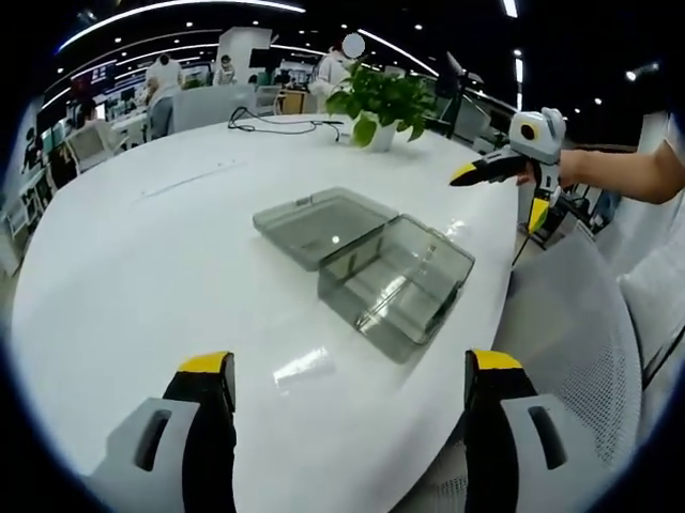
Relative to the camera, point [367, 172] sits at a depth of 51.4 cm.
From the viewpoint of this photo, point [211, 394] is 6.2 cm away.
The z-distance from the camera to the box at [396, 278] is 26.9 cm.
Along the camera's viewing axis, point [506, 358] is 8.1 cm out.
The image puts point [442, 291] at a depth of 26.5 cm.
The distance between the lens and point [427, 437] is 13.6 cm.
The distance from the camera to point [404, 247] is 31.4 cm.
